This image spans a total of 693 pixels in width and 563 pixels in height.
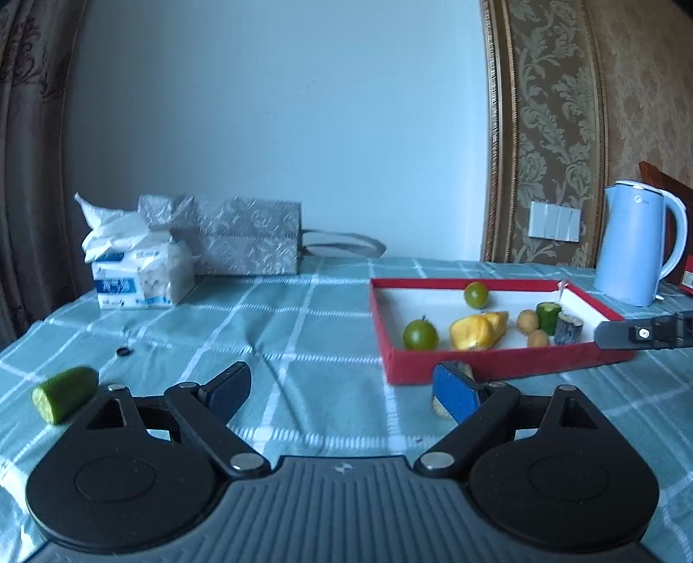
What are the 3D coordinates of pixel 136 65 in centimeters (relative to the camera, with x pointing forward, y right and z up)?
(63.0, -60.5, 65.1)

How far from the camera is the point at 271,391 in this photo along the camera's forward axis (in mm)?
244

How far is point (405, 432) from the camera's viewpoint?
8.12 inches

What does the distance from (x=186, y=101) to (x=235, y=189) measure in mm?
296

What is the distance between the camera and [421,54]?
0.63m

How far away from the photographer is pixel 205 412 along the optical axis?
0.08 meters

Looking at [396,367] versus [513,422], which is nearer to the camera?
[513,422]

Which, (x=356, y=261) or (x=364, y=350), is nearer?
(x=364, y=350)

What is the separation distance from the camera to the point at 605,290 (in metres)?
0.48

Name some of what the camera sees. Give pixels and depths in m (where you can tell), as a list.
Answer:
- silver gift bag (243, 242): 0.497 m
- tissue pack (139, 272): 0.356 m
- small black ring (124, 351)
- red-walled tray (490, 368): 0.244 m
- blue kettle (635, 244)

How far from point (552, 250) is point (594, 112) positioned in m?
0.43

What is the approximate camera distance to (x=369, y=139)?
71.7cm

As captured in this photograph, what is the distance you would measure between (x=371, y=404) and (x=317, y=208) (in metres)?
0.61

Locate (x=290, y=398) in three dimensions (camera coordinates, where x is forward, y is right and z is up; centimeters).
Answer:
(23.8, -4.1, -8.4)

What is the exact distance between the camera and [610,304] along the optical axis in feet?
1.41

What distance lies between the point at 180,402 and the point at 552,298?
0.50m

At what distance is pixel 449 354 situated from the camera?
23.8 cm

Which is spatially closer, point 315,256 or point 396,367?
point 396,367
